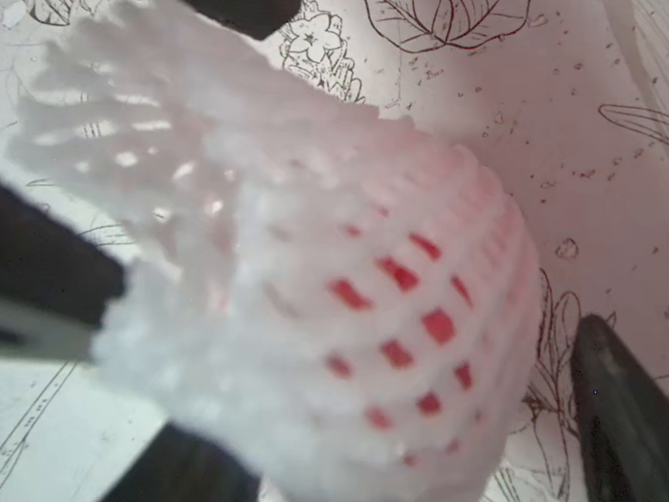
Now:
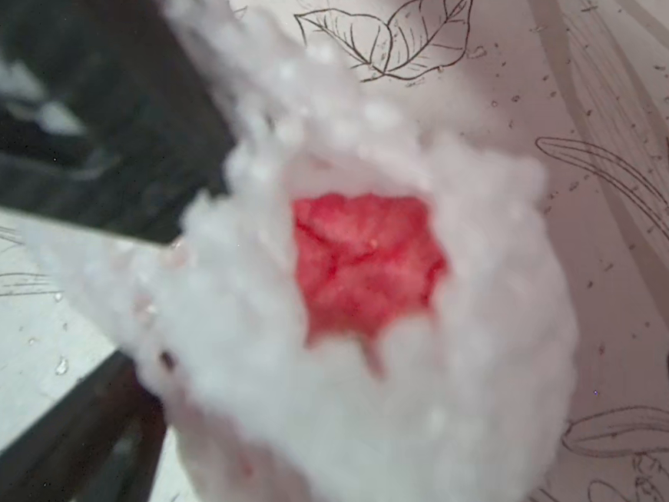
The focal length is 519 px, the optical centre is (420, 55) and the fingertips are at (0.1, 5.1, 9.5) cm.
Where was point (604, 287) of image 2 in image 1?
out of view
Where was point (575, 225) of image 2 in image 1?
[639, 191]
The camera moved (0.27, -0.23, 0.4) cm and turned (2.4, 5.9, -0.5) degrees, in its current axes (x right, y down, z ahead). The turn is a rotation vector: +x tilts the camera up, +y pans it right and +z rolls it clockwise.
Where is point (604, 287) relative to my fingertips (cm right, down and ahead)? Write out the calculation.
In image 1: out of view, so can't triangulate
Estimated depth ≈ 15.3 cm
Right of the camera ≈ 5.4 cm
Down from the camera ≈ 6.4 cm
From the fingertips = (right, down, depth) − fingertips = (5.4, 6.4, 15.3) − (0.1, 5.1, 9.5) = (5.3, 1.3, 5.8) cm
Between the fingers? no
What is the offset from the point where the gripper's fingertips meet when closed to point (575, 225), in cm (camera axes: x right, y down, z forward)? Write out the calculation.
In image 1: (639, 191)
Lens distortion: small, but non-square pixels can throw off triangulation
Estimated depth ≈ 16.0 cm
Right of the camera ≈ 4.8 cm
Down from the camera ≈ 4.9 cm
From the fingertips = (right, down, depth) − fingertips = (4.8, 4.9, 16.0) − (0.1, 5.1, 9.5) = (4.7, -0.2, 6.5) cm
Between the fingers? no
